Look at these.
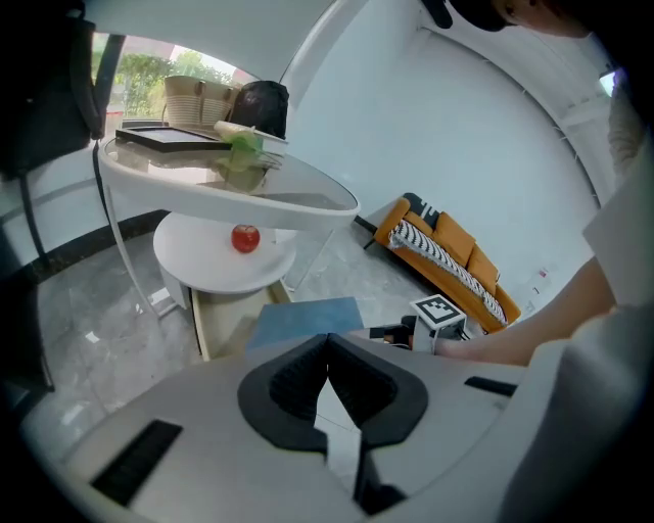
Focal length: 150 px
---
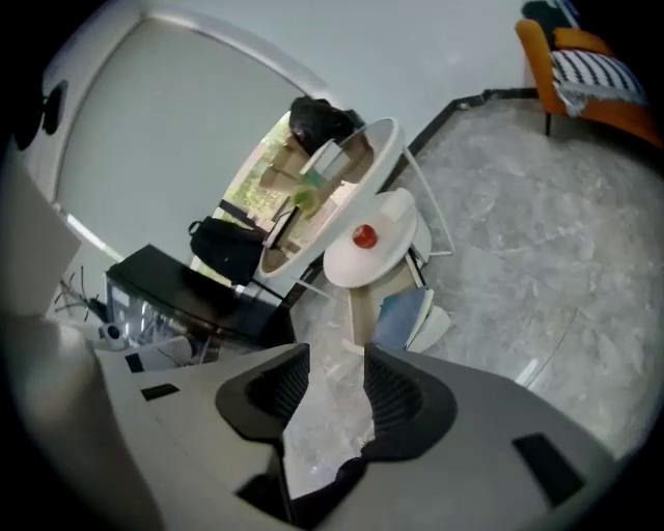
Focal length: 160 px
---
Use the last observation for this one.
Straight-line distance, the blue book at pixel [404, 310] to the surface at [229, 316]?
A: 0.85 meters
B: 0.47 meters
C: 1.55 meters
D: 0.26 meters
A
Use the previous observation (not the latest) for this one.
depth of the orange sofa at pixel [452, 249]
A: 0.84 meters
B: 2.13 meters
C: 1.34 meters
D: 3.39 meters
C
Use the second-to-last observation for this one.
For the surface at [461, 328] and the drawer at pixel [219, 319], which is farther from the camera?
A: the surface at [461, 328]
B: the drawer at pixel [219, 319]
B
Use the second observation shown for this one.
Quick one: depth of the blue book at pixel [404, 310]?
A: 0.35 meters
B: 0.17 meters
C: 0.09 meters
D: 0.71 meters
A
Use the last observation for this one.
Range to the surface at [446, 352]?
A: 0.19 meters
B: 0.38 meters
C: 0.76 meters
B
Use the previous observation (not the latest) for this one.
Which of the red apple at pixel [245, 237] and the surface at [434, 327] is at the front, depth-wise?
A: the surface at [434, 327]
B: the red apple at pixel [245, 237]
A
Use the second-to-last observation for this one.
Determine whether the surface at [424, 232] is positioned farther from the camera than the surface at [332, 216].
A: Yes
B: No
A
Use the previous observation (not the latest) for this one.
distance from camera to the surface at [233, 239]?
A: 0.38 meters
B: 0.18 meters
A
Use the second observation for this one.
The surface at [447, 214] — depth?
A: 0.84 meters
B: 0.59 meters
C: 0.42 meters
B
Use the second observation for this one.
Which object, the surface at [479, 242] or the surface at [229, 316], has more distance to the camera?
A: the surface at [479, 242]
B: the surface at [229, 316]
B
